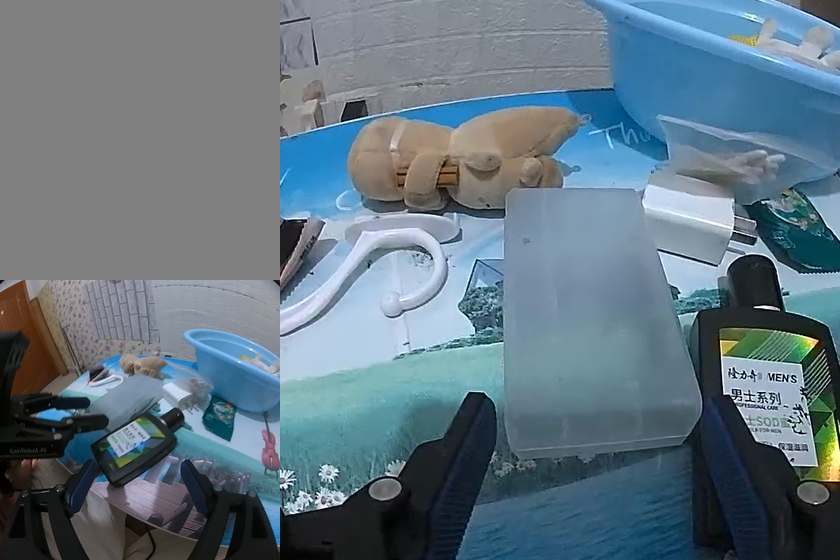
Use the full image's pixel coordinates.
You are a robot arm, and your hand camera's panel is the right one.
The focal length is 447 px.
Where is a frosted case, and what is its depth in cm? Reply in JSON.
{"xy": [586, 309], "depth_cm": 15.0}
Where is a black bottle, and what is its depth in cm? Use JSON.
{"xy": [783, 382], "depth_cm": 14.6}
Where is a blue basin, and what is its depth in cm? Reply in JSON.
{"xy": [666, 40], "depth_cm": 20.3}
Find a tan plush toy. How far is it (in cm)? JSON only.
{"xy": [455, 156], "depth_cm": 19.2}
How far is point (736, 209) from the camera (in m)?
0.247
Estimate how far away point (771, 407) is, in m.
0.139
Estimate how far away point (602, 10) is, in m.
0.213
